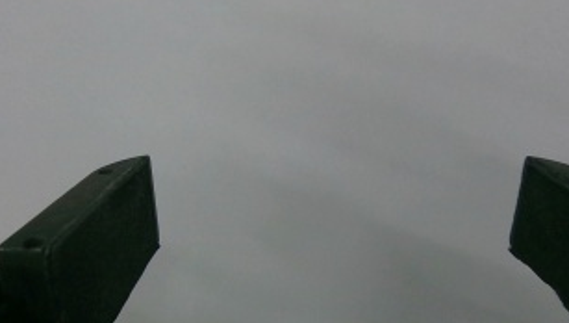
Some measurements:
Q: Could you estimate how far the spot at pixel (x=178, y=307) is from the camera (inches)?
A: 4.8 in
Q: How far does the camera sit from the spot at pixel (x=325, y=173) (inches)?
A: 5.6 in
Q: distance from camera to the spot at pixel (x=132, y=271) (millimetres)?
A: 84 mm
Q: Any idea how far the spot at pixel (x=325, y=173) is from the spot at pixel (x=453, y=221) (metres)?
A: 0.046 m
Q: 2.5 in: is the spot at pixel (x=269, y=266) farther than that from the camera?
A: yes
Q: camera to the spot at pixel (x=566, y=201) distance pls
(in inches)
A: 3.1 in
